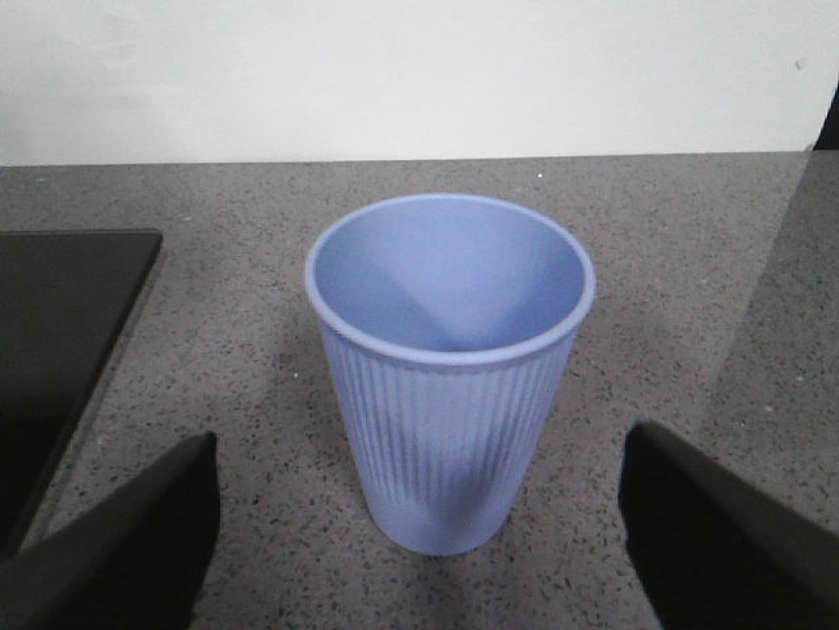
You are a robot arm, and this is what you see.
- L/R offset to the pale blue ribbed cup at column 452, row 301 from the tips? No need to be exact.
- right 1 cm
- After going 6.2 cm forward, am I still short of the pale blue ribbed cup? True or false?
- true
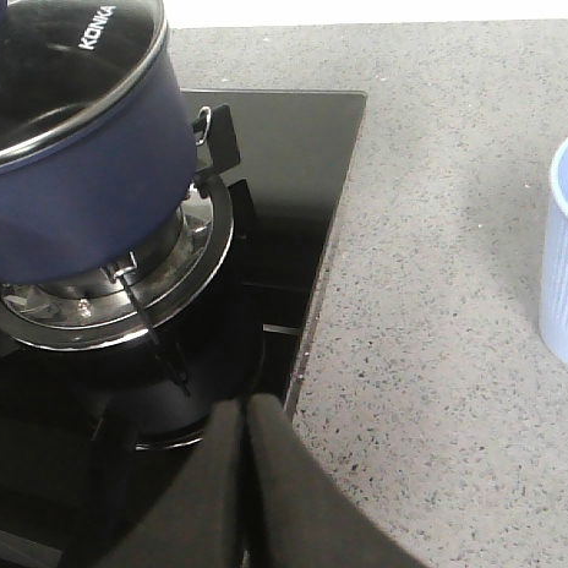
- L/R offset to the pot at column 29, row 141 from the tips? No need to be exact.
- left 9 cm
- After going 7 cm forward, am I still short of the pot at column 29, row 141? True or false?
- true
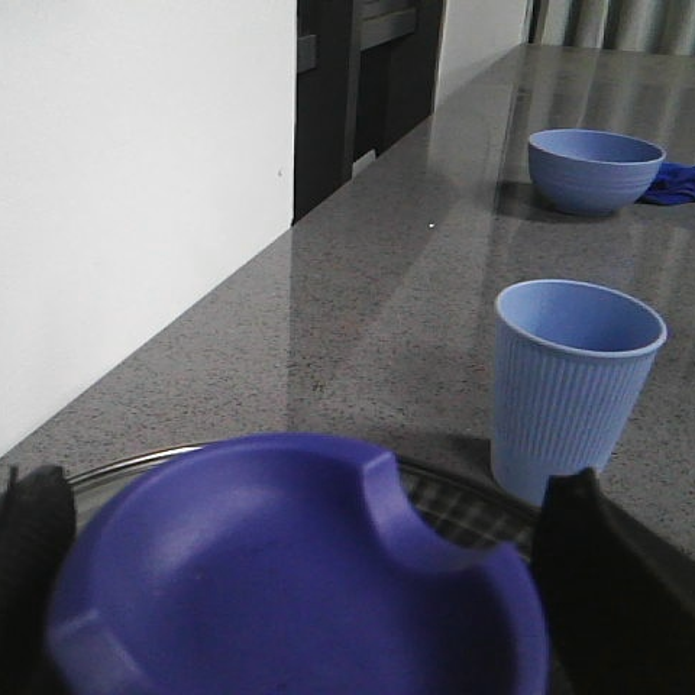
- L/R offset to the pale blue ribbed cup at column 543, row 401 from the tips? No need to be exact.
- right 12 cm
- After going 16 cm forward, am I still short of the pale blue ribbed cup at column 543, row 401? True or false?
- true
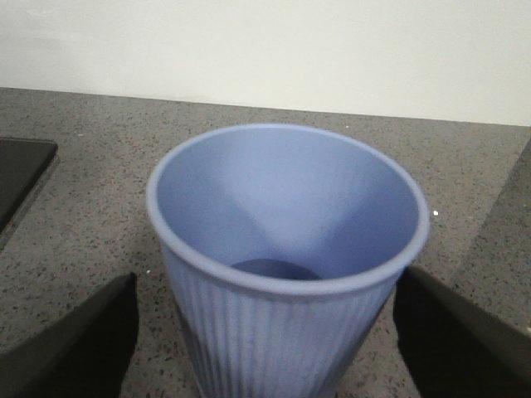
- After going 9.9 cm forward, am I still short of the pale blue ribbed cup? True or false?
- false
